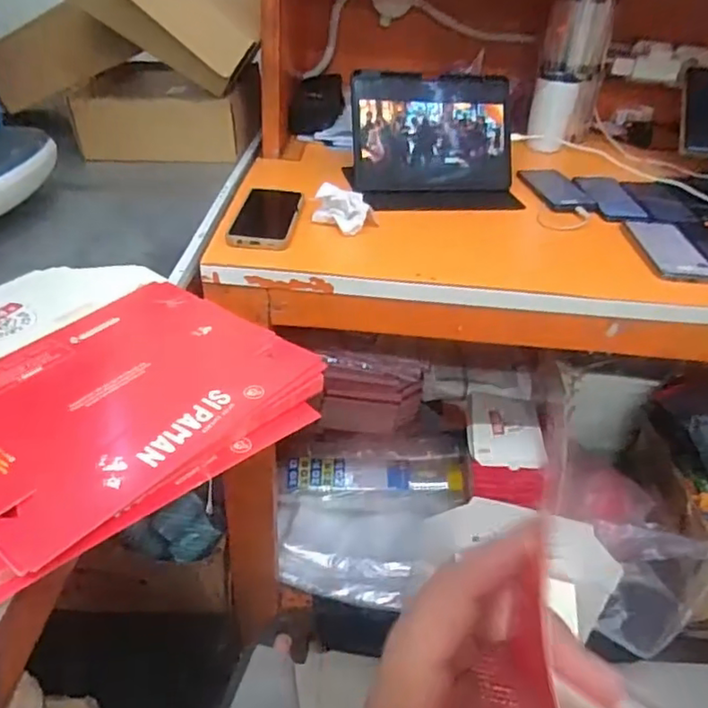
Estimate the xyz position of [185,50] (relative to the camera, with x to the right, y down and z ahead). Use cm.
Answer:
(-24.1, -43.3, 87.3)

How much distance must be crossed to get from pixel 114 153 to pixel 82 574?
69.5 centimetres

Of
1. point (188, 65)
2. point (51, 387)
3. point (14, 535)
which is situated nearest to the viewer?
point (14, 535)

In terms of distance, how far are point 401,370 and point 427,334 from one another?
514 millimetres

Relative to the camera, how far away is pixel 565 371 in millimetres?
1323

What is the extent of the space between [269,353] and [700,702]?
141.1cm

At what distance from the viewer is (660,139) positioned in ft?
4.33

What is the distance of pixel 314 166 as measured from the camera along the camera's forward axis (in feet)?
3.24

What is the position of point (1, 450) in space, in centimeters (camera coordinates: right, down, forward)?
(-25.5, 7.0, 44.2)

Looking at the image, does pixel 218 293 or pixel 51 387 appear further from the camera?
pixel 218 293

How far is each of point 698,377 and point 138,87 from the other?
1385 mm

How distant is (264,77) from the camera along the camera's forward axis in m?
0.94

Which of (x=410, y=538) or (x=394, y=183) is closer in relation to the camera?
(x=394, y=183)

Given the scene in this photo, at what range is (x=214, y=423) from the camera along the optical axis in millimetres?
479

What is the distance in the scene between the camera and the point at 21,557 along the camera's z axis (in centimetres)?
37.1

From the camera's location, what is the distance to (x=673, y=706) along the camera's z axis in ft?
4.59

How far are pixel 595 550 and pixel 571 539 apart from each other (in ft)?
0.12

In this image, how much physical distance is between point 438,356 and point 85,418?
1217mm

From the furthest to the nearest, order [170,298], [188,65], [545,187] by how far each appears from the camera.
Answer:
[545,187] → [188,65] → [170,298]

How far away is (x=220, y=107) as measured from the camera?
102.7cm

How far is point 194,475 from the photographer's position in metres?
0.45

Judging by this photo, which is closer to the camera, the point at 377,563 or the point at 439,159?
the point at 439,159

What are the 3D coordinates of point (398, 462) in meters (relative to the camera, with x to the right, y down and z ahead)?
(0.088, 0.217, 1.214)
